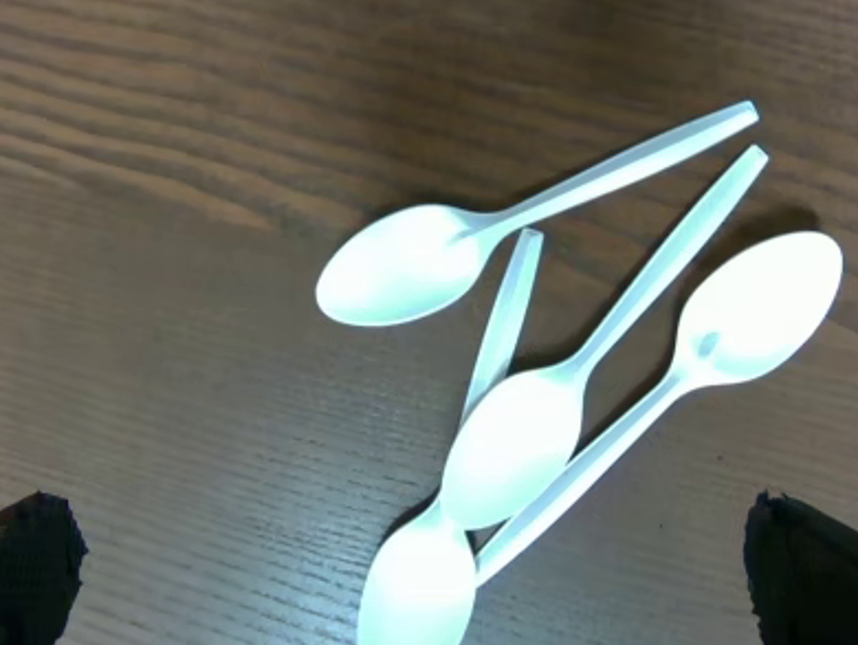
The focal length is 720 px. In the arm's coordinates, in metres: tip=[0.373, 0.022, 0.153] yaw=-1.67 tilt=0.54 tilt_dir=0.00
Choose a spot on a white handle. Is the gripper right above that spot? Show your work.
White handle: pixel (709, 214)
Where the gripper would land: (424, 412)
Error right in the picture ≈ 0.100 m
Error up in the picture ≈ 0.070 m
Picture right, in the arm's axes = (cos(yaw), sin(yaw)) = (cos(-1.67), sin(-1.67)) = (-0.099, -0.995)
Picture up, in the arm's axes = (-sin(yaw), cos(yaw)) = (0.995, -0.099)
Move = error right * picture right + error up * picture up = 0.100 * (-0.099, -0.995) + 0.070 * (0.995, -0.099) = (0.060, -0.106) m
Goal = tip + move = (0.373, 0.022) + (0.060, -0.106) = (0.433, -0.084) m
Length of the move = sqrt(0.060^2 + (-0.106)^2) = 0.122 m
Lined up (within 0.02 m)? 0.122 >= 0.02, so no
